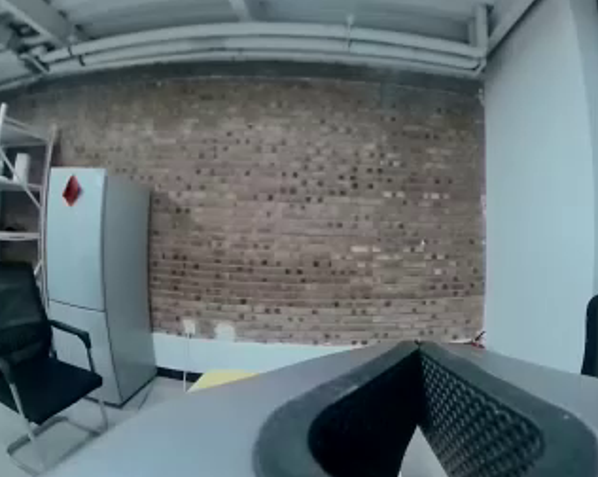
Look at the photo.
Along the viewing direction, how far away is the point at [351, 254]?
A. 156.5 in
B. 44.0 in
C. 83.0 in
C
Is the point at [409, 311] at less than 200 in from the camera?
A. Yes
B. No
A
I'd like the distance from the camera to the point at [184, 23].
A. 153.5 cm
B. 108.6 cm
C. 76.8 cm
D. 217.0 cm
D
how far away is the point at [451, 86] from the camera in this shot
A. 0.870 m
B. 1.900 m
B
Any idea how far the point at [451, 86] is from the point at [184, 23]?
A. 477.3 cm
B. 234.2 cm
B
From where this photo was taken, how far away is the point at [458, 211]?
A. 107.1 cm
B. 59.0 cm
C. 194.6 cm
C
